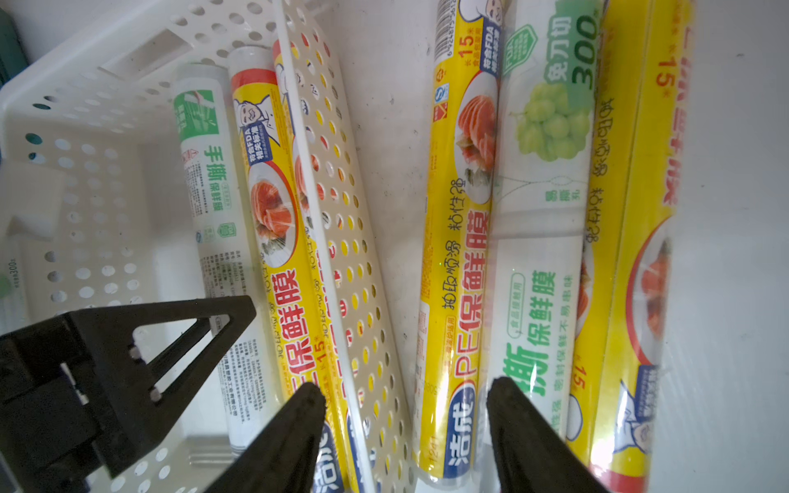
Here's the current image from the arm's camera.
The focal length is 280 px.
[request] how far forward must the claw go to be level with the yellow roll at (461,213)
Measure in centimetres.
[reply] 8.5
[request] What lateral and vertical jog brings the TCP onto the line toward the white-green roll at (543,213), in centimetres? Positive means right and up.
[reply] 7.1, 3.9
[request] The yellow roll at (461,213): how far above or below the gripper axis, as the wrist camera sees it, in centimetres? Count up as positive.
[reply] 3.2
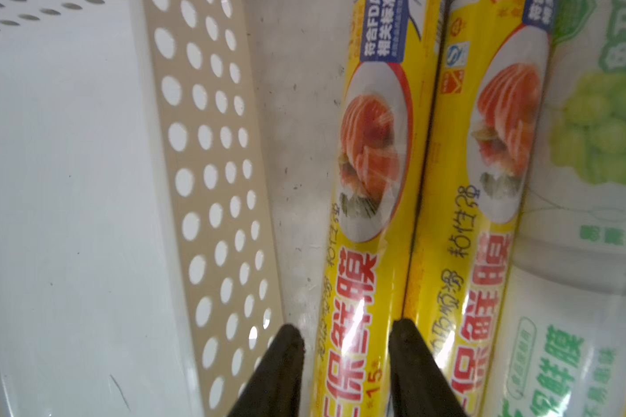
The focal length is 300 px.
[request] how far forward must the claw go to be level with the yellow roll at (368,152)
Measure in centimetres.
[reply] 4.8
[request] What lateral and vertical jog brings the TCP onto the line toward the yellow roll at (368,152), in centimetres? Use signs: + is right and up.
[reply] 1.2, 4.2
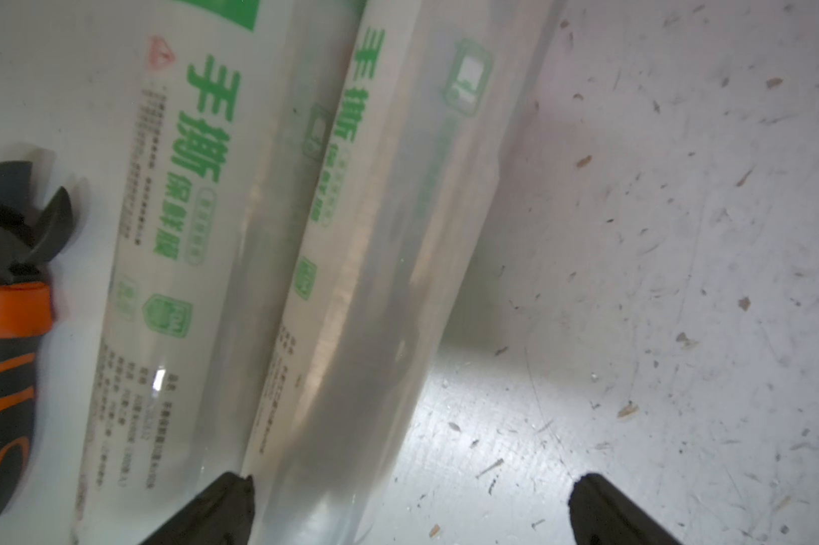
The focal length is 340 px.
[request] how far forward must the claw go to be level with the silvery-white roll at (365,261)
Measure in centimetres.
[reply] 1.5
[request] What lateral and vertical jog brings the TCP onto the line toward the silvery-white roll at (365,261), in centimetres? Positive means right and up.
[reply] -1.2, 5.9
